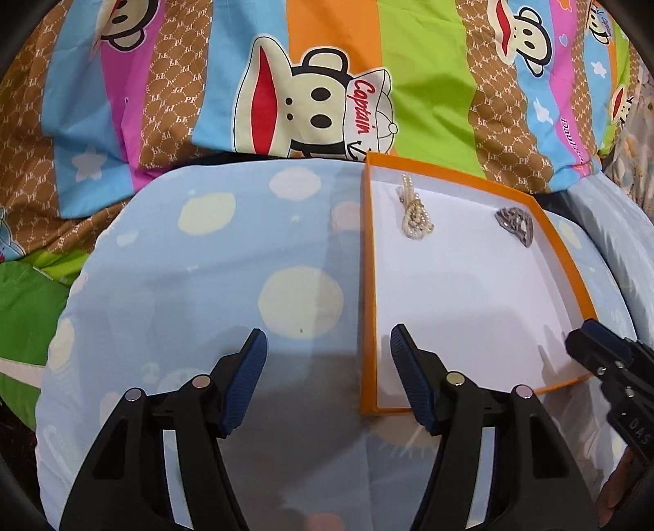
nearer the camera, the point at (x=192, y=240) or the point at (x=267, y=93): The point at (x=192, y=240).
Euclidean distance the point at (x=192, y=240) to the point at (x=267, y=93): 20.9 centimeters.
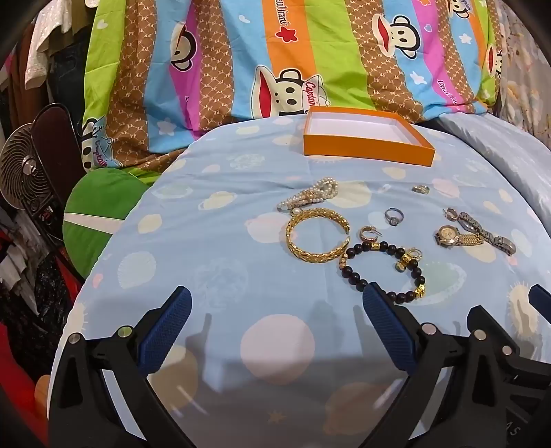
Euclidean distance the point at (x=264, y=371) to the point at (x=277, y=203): 16.1 centimeters.
